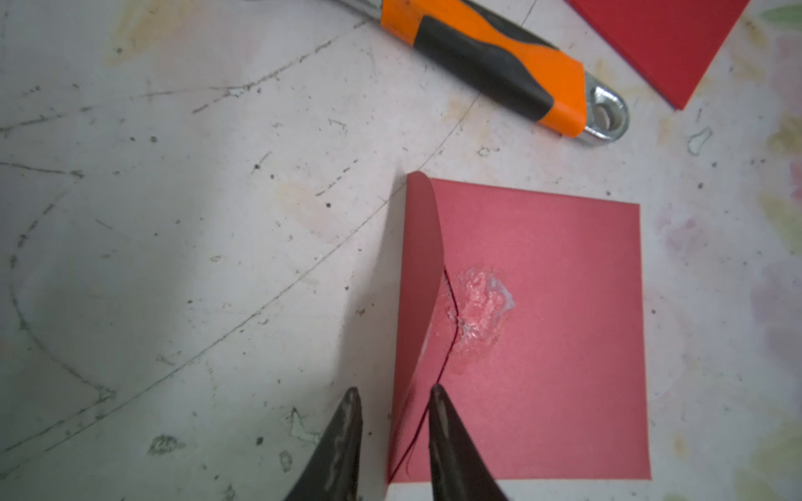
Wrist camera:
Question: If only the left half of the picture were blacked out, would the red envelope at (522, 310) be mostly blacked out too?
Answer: no

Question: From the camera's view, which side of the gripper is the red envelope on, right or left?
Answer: right

